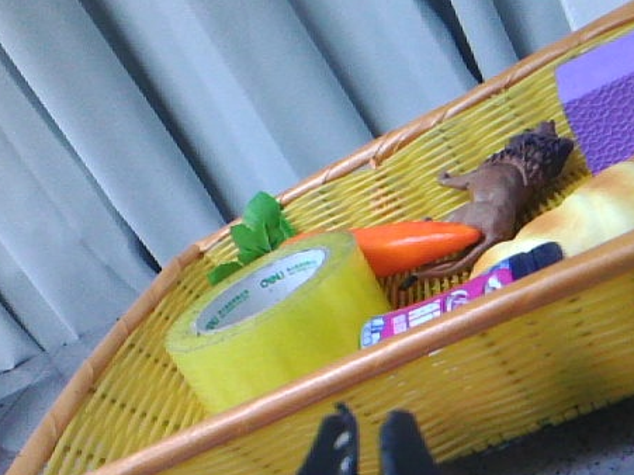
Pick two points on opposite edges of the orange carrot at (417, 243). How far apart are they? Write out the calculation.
Real span ≈ 2.4 cm
Opposite edges: (414, 221), (420, 264)
Span in pixels = √((420 - 414)² + (264 - 221)²) = 43 px
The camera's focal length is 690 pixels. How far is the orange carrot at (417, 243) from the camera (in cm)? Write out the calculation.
Distance = focal length × real span / span in pixels = 690 × 2.4 / 43 = 38.5 cm
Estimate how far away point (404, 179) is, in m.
0.455
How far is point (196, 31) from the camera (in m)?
0.581
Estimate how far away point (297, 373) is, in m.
0.313
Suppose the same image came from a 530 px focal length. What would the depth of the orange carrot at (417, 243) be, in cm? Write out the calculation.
Distance = focal length × real span / span in pixels = 530 × 2.4 / 43 = 29.6 cm
